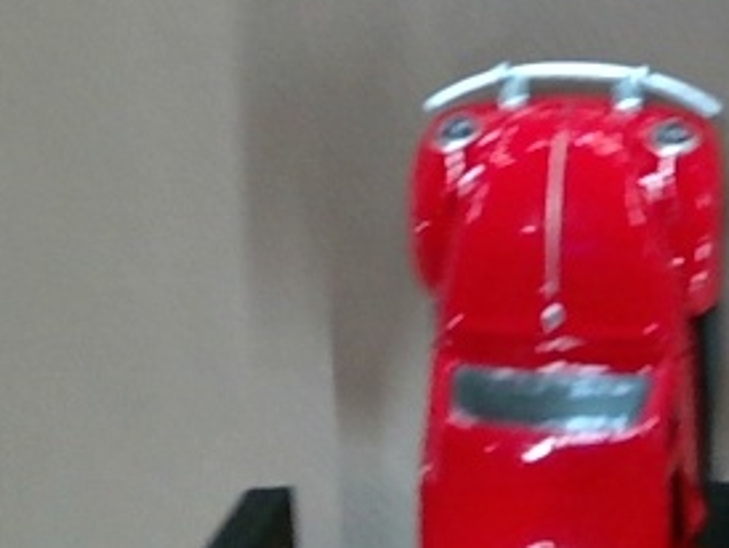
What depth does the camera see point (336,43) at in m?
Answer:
0.161
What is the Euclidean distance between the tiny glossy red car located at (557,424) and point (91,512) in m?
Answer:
0.097
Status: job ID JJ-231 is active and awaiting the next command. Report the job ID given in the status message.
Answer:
JJ-231
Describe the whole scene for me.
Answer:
A shiny red toy car with a silver bumper is seen on the right side of the view, partly cut off at the bottom. It is against a plain greyish-beige surface with soft shadows. Dark gripper parts show at the bottom edge.
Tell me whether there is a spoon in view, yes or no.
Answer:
No, there isn't.
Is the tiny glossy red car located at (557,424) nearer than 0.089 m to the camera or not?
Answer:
no
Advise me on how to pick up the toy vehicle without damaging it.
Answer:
Grip it gently by the sides of its body and avoid pulling on the thin bumper.
